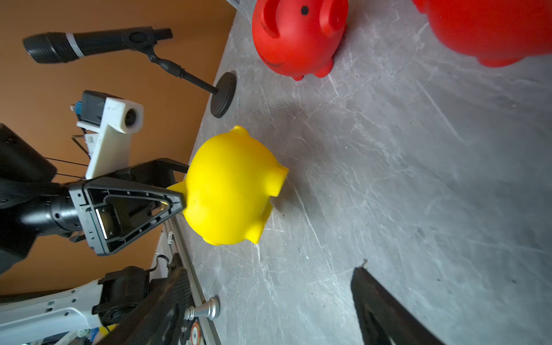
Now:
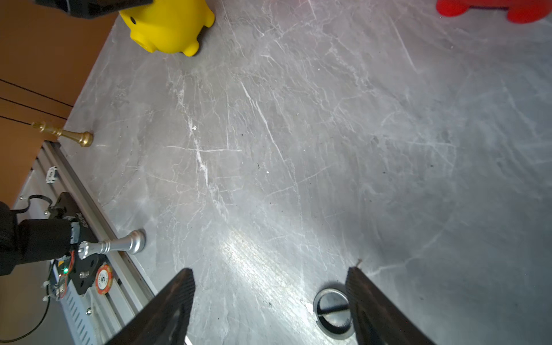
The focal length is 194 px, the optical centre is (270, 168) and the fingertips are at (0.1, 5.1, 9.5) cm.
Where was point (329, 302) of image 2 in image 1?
out of view
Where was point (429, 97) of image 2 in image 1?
[490, 176]
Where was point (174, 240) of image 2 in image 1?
[238, 313]
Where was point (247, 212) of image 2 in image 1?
[292, 299]
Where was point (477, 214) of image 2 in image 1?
out of view
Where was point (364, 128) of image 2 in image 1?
[404, 216]
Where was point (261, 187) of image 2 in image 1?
[303, 273]
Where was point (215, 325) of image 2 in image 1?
out of view
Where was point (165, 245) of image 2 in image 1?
[232, 316]
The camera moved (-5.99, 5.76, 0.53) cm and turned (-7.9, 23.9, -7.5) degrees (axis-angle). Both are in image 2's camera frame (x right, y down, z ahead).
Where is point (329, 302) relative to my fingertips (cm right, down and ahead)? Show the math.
Same point in image 1: out of view, so can't triangulate
Estimated depth ≈ 17.2 cm
Right of the camera ≈ 5.3 cm
Down from the camera ≈ 11.1 cm
From the fingertips = (right, down, depth) − fingertips = (5.3, 11.1, 17.2) − (0.1, 5.1, 9.5) = (5.2, 6.0, 7.7) cm
Between the fingers? no
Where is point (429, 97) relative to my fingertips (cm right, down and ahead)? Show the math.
Same point in image 1: (490, 176)
Lens distortion: small
With the camera's turn undone = (490, 176) rotated by (7.9, -23.9, 7.5) degrees = (358, 167)
Disparity in x = 358 − 429 = -71 px
Pixels from centre = 358 − 270 = 88 px
Depth = (focal length × move right − pixels from centre × move ahead) ÷ disparity = (194 × (-5.99) − 88 × 0.53) ÷ (-71) = (-1162.06 − 46.64) ÷ (-71) = -1208.7 ÷ (-71) = 17.0 cm
Right of the camera ≈ 14.0 cm
Down from the camera ≈ -5.9 cm
From the fingertips = (right, down, depth) − fingertips = (14.0, -5.9, 17.0) − (0.1, 5.1, 9.5) = (13.9, -11.0, 7.5) cm
Between the fingers? no
